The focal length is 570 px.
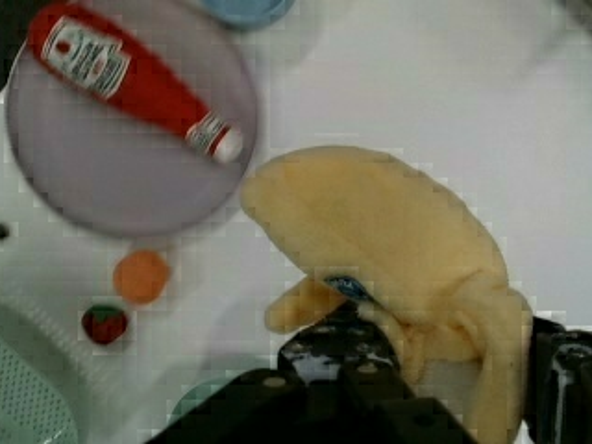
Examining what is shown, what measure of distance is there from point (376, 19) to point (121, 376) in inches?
17.25

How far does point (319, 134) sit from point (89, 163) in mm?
226

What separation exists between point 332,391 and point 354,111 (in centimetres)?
48.3

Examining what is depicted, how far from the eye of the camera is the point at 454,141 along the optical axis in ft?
1.869

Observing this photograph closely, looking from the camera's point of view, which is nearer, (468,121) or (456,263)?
(456,263)

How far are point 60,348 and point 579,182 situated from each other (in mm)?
545

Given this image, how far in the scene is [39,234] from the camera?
1.888ft

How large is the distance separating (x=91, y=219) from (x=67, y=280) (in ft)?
0.221

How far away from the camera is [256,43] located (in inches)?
22.54

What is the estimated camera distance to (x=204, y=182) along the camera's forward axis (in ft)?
1.857

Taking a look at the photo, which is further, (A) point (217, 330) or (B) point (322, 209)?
(A) point (217, 330)

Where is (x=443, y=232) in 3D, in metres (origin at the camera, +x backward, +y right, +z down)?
(-0.168, 0.044, 0.003)

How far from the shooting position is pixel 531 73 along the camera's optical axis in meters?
0.567

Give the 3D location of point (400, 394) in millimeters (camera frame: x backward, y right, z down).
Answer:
(-102, 19, 31)

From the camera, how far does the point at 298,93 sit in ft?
1.877

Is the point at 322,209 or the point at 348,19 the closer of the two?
the point at 322,209

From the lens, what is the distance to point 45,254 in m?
0.576

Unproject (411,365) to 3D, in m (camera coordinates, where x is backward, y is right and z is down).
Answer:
(-0.165, 0.034, 0.042)

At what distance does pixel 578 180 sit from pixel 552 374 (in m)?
0.501

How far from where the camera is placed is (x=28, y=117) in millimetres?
563

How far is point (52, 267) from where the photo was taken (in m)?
0.576
